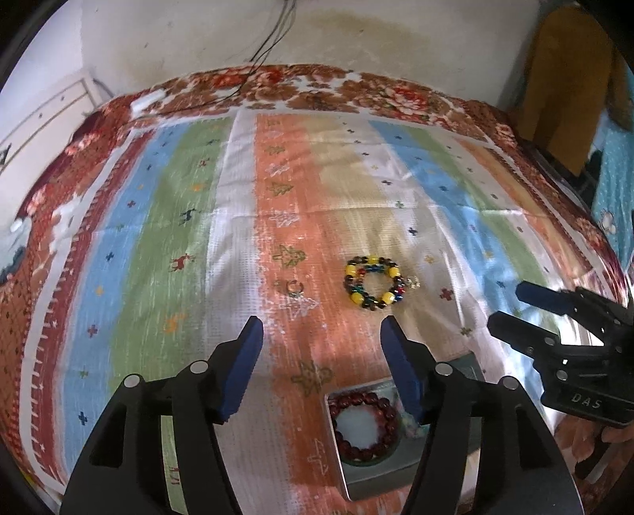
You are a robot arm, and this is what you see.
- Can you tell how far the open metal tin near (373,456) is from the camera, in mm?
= 168
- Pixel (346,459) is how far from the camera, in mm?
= 165
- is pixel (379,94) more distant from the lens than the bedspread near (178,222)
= yes
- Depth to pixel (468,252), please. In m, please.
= 0.346
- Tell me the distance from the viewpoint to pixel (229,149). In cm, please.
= 43.9
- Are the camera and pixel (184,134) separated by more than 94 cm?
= no
